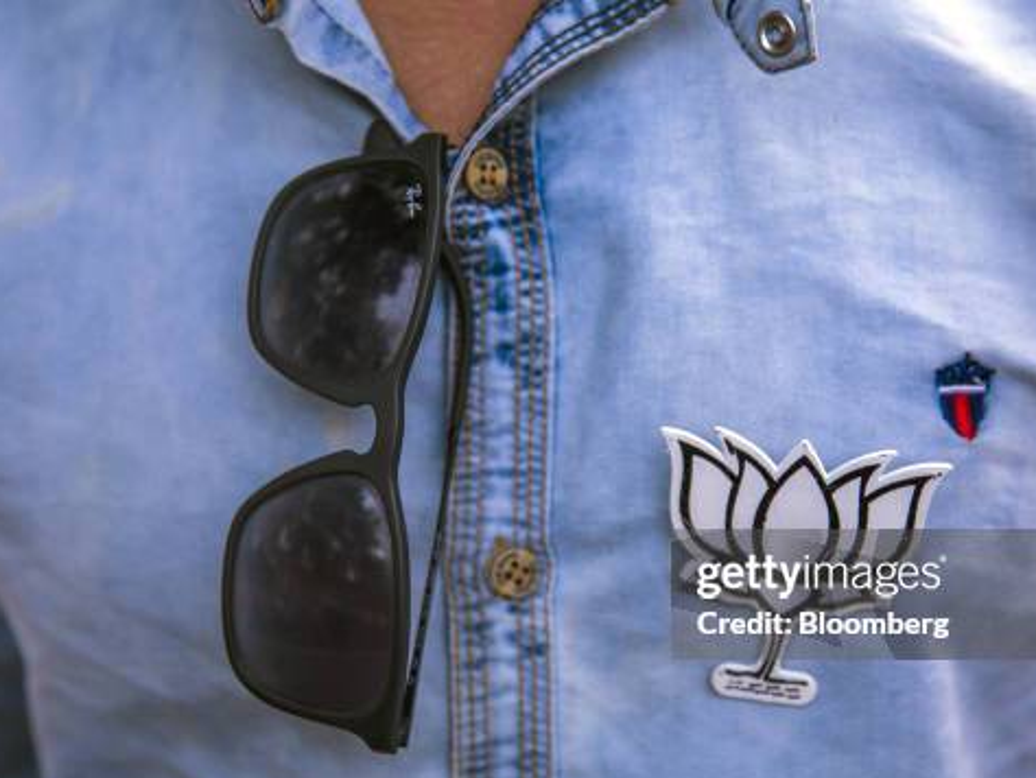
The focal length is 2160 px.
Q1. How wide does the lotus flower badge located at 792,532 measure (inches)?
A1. 2.6 in

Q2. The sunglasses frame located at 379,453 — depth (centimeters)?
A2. 48.1 cm

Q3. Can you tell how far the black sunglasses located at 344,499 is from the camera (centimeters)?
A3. 48.8 cm

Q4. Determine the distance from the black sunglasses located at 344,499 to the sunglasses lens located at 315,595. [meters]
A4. 0.024 m

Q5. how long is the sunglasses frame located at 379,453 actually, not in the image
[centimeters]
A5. 13.7 cm

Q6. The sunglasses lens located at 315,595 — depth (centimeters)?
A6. 49.5 cm

